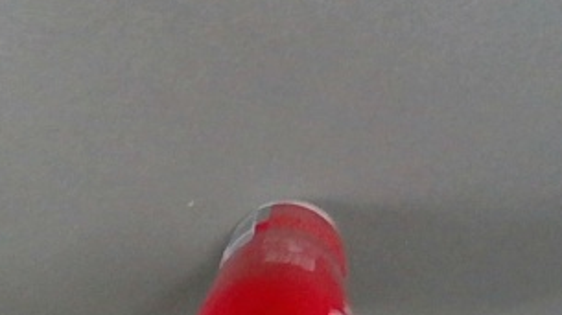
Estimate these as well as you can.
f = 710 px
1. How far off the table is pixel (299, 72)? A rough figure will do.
0 mm
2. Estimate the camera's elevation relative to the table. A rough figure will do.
302 mm
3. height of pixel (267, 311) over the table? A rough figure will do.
116 mm
